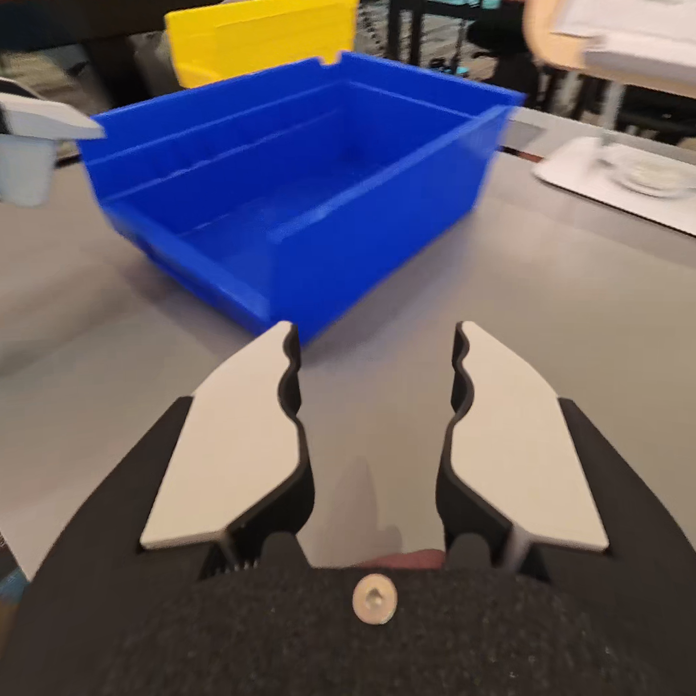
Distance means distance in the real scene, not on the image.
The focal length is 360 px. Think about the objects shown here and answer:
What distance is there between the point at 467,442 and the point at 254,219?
35.1 cm

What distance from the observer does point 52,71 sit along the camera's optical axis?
119.04 inches

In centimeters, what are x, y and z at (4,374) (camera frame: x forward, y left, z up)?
(26.1, 22.6, -1.7)

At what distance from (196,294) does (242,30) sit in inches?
16.57

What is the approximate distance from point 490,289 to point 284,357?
0.240 metres

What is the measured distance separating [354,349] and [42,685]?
22.1cm

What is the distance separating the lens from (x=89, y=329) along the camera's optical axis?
0.283m

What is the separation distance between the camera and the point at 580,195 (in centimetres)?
38.5

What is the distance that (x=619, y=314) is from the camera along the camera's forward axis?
0.269 meters

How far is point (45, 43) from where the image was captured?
1.749 feet

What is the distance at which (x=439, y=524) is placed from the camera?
0.183 meters

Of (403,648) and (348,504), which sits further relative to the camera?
(348,504)

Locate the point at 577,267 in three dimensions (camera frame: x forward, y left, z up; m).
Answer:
(0.307, -0.209, 0.073)

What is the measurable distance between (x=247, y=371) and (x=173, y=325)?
0.210 m

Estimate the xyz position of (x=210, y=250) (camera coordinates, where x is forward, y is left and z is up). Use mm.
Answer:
(340, 123, 89)

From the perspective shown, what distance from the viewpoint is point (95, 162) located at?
0.285 m

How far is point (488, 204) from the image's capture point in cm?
37.8

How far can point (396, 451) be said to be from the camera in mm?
210

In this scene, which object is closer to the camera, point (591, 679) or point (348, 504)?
point (591, 679)

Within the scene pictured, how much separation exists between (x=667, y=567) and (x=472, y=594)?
1.31 inches
